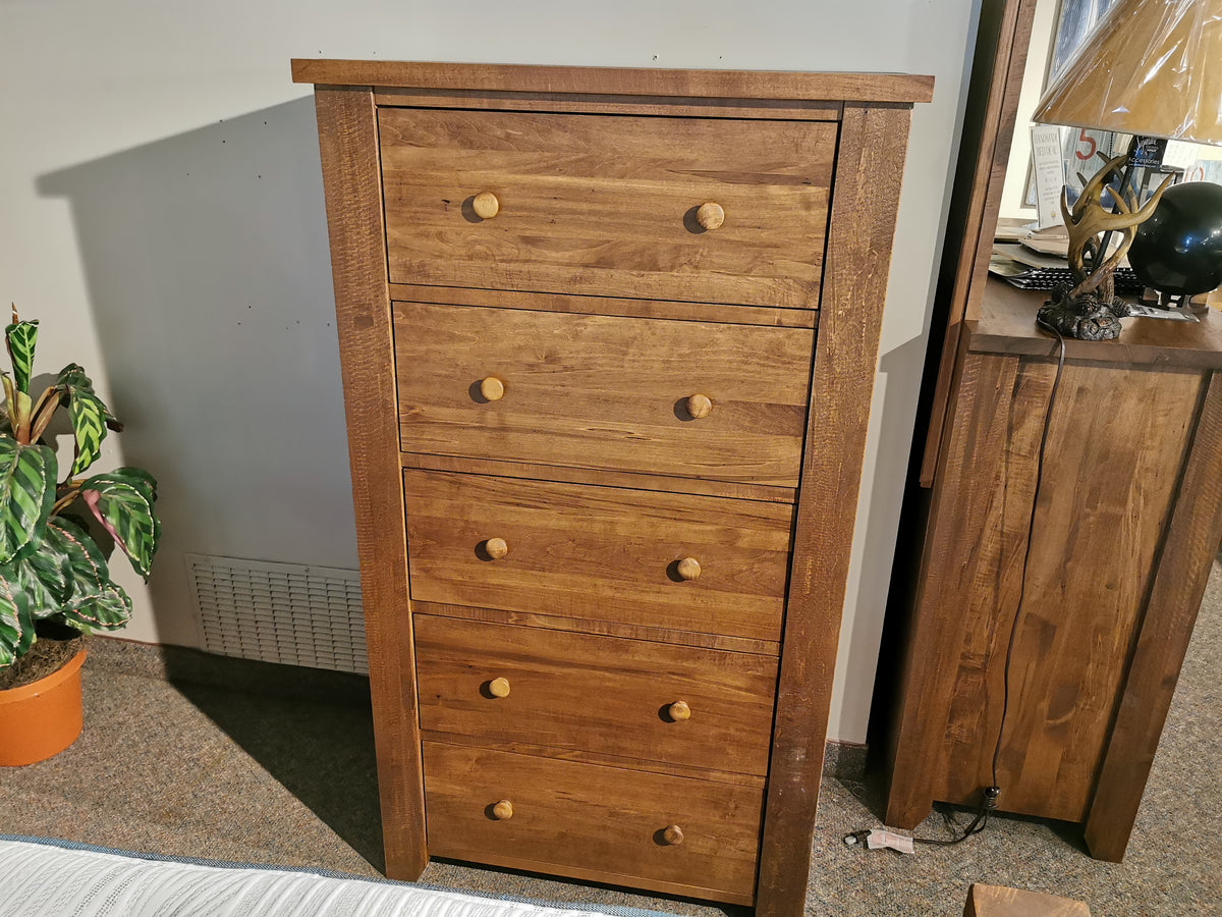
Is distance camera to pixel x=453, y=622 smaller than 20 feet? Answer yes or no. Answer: yes
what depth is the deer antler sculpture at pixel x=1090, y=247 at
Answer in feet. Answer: ~7.9 feet
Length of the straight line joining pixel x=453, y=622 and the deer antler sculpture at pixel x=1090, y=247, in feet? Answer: ~4.4 feet
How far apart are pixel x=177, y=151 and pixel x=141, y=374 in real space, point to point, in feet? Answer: ~1.7 feet
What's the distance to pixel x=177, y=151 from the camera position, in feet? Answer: ~8.7 feet
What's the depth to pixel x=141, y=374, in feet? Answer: ~9.4 feet
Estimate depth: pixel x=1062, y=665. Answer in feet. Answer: ~8.3 feet
